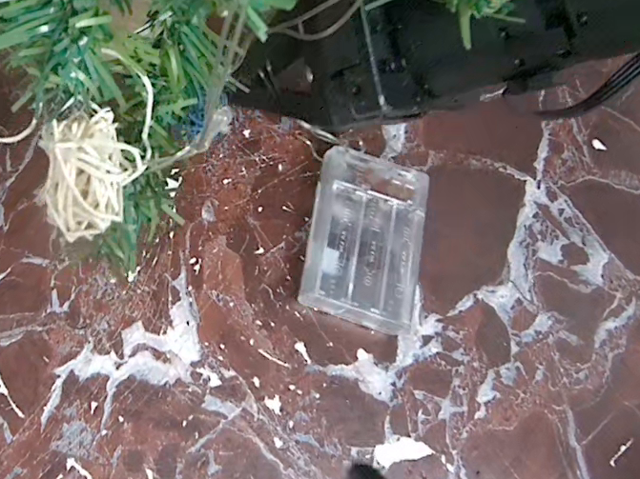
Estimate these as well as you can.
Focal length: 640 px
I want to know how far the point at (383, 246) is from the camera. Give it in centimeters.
36.5
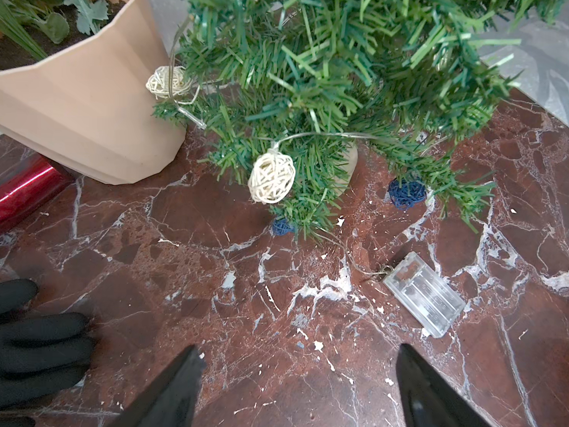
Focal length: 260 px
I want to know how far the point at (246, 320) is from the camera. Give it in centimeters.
29.7
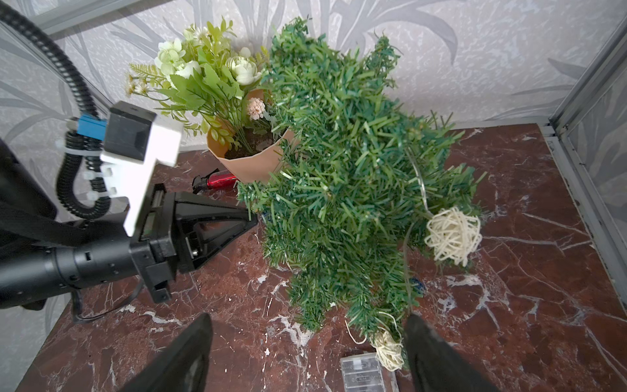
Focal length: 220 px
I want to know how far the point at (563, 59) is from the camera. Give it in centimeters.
41.2
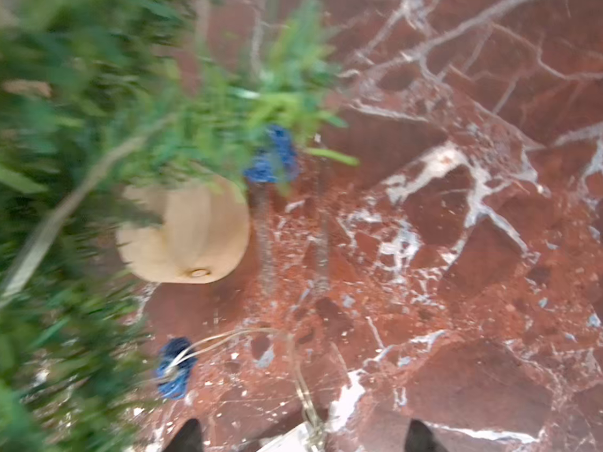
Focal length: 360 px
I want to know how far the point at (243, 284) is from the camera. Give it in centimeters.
27.0
